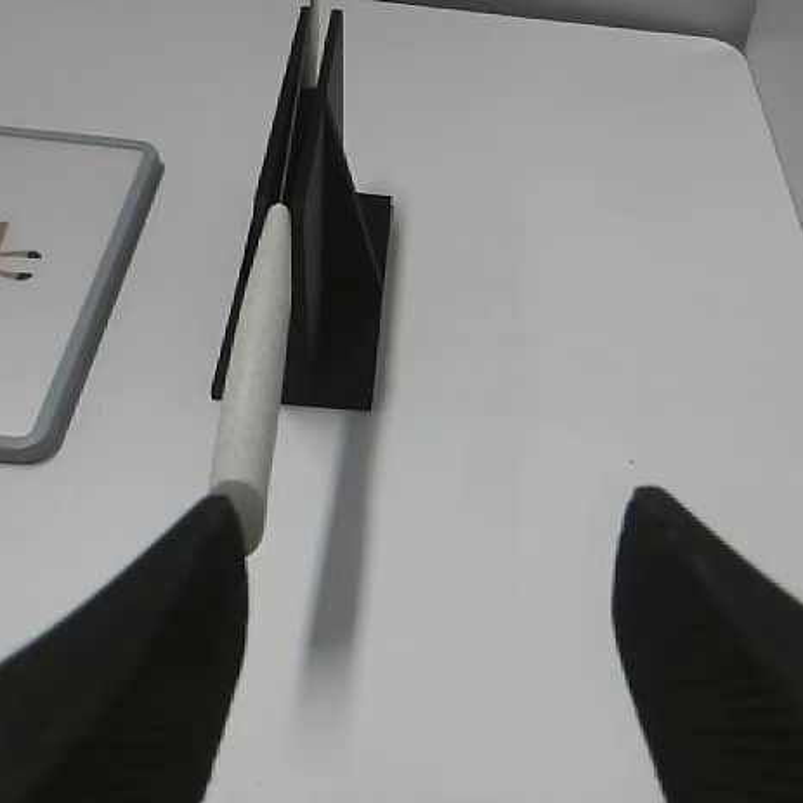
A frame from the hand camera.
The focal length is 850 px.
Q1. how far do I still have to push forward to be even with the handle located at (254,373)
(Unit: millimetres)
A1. 161 millimetres.

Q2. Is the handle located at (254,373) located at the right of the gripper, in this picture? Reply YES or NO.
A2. NO.

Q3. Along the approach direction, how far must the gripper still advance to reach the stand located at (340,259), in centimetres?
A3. 33.4 centimetres.

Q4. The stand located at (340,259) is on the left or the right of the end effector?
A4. Left.

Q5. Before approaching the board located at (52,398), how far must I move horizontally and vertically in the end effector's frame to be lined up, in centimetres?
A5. Left by 17.4 centimetres, then down by 9.7 centimetres.

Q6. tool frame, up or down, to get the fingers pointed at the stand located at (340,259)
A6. Down.

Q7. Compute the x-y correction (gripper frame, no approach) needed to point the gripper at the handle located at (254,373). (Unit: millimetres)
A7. Left by 58 millimetres, then down by 41 millimetres.

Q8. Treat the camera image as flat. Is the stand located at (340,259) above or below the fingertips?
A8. Above.

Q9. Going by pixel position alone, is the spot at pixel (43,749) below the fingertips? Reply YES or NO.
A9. YES.

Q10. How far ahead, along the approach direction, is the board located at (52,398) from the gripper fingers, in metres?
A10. 0.265 metres.

